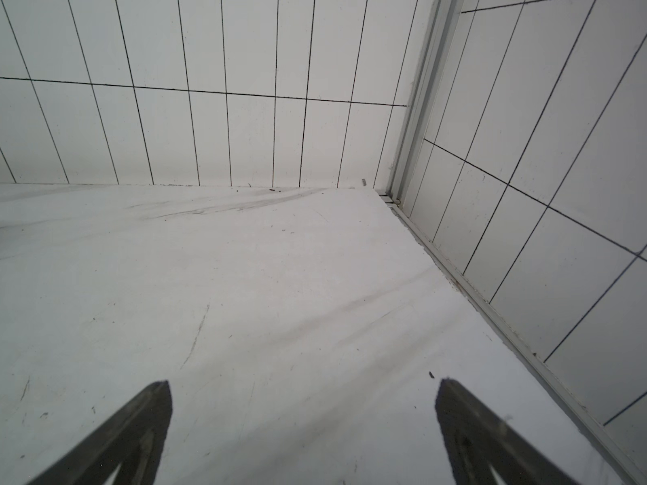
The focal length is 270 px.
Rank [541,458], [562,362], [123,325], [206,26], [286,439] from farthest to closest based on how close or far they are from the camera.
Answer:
[206,26] > [562,362] > [123,325] > [286,439] > [541,458]

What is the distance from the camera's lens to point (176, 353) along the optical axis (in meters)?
0.206

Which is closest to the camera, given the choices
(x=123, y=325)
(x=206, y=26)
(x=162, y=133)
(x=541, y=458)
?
(x=541, y=458)

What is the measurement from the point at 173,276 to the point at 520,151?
1.303 ft

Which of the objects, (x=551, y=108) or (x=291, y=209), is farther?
(x=291, y=209)

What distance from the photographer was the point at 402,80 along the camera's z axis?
18.38 inches

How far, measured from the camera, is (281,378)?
0.204 metres

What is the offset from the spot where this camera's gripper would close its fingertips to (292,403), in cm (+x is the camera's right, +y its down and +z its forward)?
(-1.6, 5.5, 9.6)

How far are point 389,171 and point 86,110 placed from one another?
520mm

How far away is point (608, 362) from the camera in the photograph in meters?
0.242

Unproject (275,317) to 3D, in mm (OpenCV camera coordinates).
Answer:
(-46, 65, 251)

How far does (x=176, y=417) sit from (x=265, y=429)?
0.191ft

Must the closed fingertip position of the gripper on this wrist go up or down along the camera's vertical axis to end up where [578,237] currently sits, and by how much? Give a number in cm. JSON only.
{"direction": "up", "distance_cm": 5.5}

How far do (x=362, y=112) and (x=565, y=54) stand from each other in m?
0.265

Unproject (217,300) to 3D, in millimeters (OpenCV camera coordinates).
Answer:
(-104, 52, 257)

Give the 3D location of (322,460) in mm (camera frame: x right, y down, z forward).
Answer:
(-1, 124, 167)

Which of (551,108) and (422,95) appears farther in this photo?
(422,95)

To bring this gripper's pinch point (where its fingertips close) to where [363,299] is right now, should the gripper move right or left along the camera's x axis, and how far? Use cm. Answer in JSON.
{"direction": "right", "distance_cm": 4.7}

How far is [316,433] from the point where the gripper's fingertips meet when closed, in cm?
10.6

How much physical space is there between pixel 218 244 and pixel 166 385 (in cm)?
25.7

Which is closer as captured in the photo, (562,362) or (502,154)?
(562,362)

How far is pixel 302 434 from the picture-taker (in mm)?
176

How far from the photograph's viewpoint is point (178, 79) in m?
0.396

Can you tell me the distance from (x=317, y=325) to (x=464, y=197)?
0.903 feet

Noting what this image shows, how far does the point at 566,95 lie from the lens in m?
0.273

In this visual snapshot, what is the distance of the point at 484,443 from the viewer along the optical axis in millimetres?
74

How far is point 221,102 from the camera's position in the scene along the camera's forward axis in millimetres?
423
